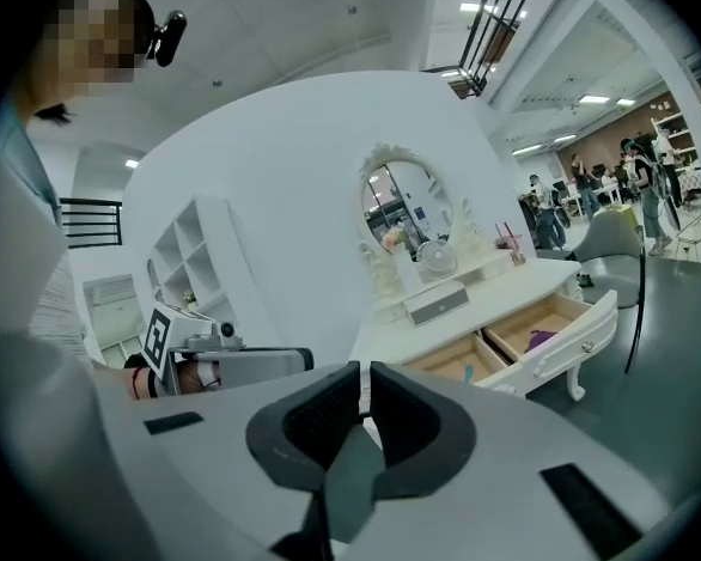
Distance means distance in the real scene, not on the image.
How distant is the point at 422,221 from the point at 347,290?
1.846 ft

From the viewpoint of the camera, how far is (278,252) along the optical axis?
1073 millimetres

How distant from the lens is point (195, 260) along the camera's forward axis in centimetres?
101.2

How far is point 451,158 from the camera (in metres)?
0.776

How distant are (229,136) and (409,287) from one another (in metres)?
1.695

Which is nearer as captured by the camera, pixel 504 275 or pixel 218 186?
pixel 504 275

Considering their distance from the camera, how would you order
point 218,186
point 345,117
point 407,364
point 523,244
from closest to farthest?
point 407,364, point 523,244, point 345,117, point 218,186

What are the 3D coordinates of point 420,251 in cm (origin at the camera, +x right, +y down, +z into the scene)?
(34.0, -13.9, 82.9)

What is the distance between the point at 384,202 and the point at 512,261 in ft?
2.375

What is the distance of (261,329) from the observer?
40.85 inches

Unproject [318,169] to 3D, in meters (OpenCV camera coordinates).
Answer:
(-0.193, -0.646, 0.945)

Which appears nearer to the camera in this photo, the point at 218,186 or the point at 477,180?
the point at 477,180

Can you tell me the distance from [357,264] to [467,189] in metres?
0.735

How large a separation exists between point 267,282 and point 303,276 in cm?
26.0

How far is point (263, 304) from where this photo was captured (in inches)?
44.82

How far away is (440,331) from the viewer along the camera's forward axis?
558mm

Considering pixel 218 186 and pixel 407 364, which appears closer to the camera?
pixel 407 364

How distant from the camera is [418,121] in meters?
0.779

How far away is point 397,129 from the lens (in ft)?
2.666

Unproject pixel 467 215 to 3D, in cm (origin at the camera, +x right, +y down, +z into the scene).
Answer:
(60.2, -33.4, 79.4)

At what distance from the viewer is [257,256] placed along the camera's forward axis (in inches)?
43.41

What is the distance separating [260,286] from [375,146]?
3.617ft

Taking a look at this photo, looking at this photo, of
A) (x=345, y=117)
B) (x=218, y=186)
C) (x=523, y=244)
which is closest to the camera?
(x=523, y=244)
